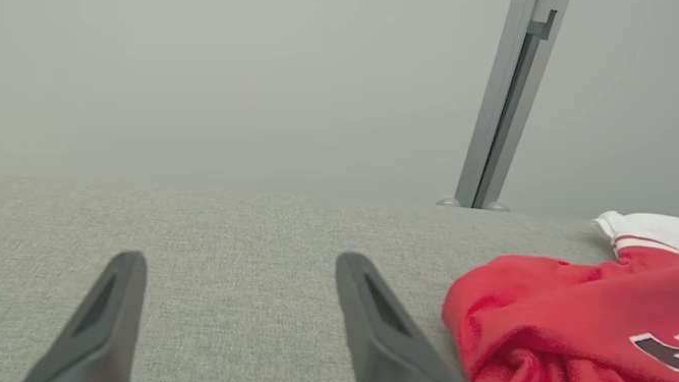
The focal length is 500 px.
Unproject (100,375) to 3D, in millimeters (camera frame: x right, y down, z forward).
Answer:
(-36, 28, 69)

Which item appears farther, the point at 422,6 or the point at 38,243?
the point at 422,6

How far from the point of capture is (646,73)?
71.1 cm

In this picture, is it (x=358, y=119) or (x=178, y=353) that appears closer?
(x=178, y=353)

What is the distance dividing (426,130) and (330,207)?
1.149 ft

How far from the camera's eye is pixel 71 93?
26.65 inches

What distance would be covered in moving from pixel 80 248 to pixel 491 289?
0.254m

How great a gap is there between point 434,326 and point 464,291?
0.110ft

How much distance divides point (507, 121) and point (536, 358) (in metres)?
0.566

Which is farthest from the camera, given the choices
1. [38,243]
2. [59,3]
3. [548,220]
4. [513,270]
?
[59,3]

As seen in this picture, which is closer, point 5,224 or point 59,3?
point 5,224

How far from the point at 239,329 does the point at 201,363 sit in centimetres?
3.1

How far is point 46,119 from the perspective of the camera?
2.265 ft

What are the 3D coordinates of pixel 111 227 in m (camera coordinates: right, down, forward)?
(-0.165, 0.026, 0.341)

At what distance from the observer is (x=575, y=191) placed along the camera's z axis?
2.573 ft

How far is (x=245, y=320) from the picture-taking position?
0.873 ft

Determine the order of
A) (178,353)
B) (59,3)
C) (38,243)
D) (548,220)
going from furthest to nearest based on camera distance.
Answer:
(59,3), (548,220), (38,243), (178,353)

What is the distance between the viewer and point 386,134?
728 mm

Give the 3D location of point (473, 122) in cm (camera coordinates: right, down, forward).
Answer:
(17.9, -9.1, 72.9)

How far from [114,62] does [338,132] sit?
1.070ft

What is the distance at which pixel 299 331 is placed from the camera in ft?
0.867

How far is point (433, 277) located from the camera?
1.084ft

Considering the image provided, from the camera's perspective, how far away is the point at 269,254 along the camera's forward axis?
0.333m
